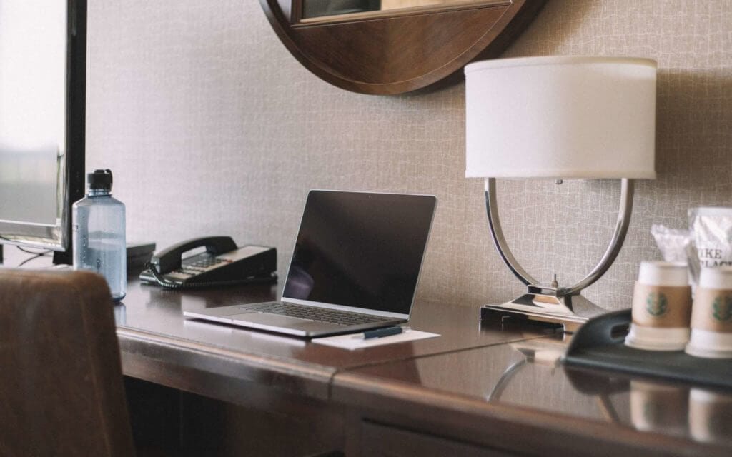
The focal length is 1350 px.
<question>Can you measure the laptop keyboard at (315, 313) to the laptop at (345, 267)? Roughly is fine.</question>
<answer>roughly 0.1 meters</answer>
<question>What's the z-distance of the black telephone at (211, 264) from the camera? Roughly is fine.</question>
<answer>roughly 2.5 meters</answer>
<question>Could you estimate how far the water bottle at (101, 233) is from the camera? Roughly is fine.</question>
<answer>roughly 2.4 meters</answer>
